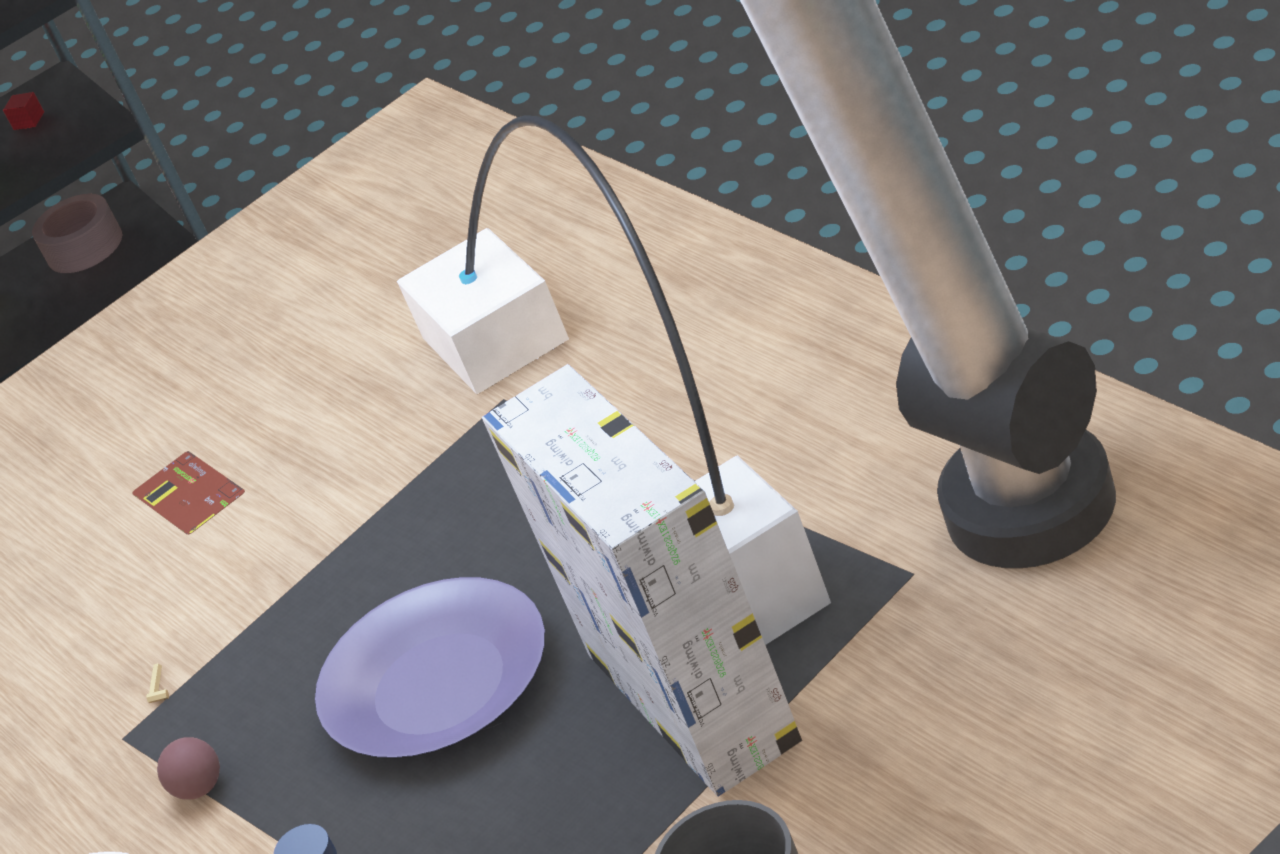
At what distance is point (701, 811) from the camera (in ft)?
4.786

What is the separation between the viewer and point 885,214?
149.0 centimetres

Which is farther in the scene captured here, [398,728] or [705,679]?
[398,728]

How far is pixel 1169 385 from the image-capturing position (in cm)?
268.5

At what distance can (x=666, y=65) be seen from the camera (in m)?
3.429

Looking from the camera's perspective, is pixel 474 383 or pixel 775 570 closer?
pixel 775 570

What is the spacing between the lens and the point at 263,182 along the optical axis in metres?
3.513

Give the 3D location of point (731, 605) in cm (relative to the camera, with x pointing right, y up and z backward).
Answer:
(5.2, -10.2, -153.0)

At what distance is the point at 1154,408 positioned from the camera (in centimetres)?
173.8

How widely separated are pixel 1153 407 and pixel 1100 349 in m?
1.031

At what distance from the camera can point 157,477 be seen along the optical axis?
2012 millimetres

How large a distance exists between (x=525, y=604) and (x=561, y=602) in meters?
0.033

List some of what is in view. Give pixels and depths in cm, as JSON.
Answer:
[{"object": "ball", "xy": [188, 768], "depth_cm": 170.8}, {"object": "card", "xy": [188, 492], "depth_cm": 198.6}]

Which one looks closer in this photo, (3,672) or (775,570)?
(775,570)

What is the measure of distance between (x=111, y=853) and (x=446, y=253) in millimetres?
550

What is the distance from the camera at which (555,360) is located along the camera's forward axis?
6.473 feet

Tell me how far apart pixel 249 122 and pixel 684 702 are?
224.2 cm

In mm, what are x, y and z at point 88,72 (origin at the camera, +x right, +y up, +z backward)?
(-800, 514, -3895)
